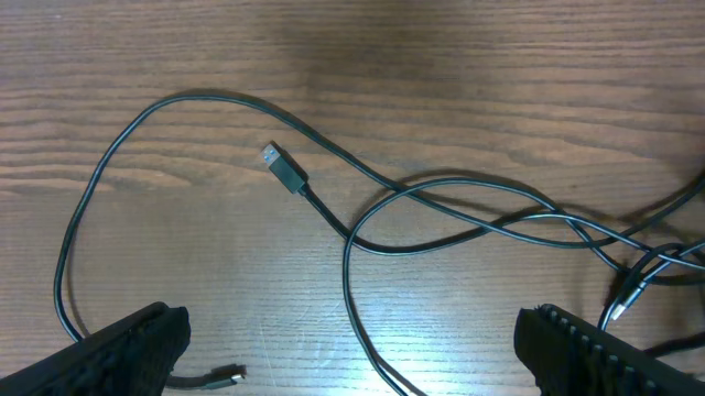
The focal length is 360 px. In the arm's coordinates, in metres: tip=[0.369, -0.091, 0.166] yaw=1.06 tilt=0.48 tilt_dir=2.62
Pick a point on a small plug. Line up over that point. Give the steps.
Small plug: pixel (284, 168)
Where the gripper would land: (352, 249)
Gap right in the image ~ -0.052 m
Gap up in the image ~ 0.059 m
Image right, in the arm's axes = (cos(yaw), sin(yaw)) = (cos(1.06), sin(1.06)) = (0.489, 0.872)
Image up, in the arm's axes = (-sin(yaw), cos(yaw)) = (-0.872, 0.489)
Move = gap right * image right + gap up * image up = -0.052 * (0.489, 0.872) + 0.059 * (-0.872, 0.489) = (-0.077, -0.016) m
Target = tip + move = (0.369, -0.091) + (-0.077, -0.016) = (0.292, -0.107) m
Distance to move = sqrt((-0.077)**2 + (-0.016)**2) = 0.079 m
Lined up to begin with (within 0.02 m)? 0.079 >= 0.02, so no
